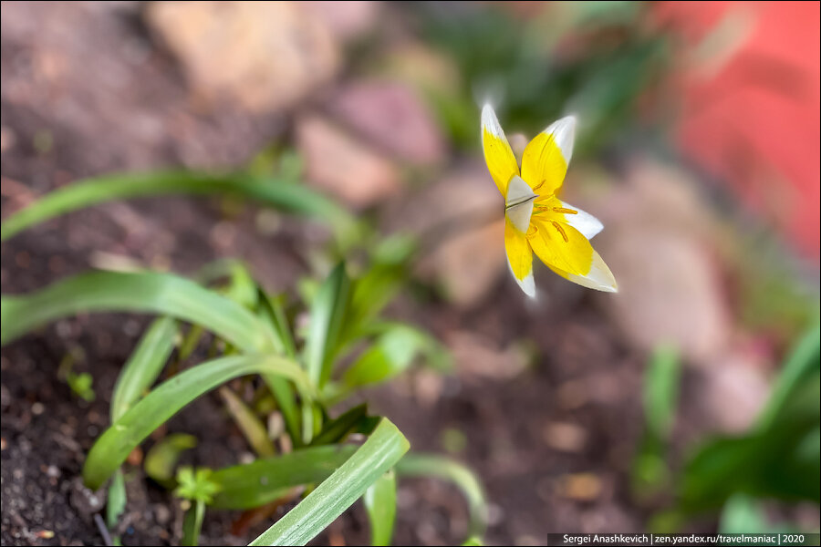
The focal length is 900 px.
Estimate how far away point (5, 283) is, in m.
0.326
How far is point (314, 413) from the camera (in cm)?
28.7
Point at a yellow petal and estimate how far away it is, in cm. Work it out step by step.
Position in the image: (497, 150)
Endpoints: (485, 104), (506, 195)
Size in the image = √((506 − 485)² + (195 − 104)²) = 93 px
Physical size ≈ 2.3 cm
Distance from the camera = focal length × physical size / size in the image = 900 × 2.3 / 93 = 22.3 cm
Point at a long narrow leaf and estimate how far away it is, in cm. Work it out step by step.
Position in the image: (171, 406)
Endpoints: (83, 466), (282, 358)
Size in the image = √((282 − 83)² + (466 − 358)²) = 226 px
Physical size ≈ 6.3 cm
Distance from the camera = focal length × physical size / size in the image = 900 × 6.3 / 226 = 25.1 cm
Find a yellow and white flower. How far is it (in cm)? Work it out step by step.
Position in the image: (542, 206)
Endpoints: (489, 106), (580, 284)
Size in the image = √((580 − 489)² + (284 − 106)²) = 200 px
Physical size ≈ 5.1 cm
Distance from the camera = focal length × physical size / size in the image = 900 × 5.1 / 200 = 22.9 cm
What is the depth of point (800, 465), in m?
0.327
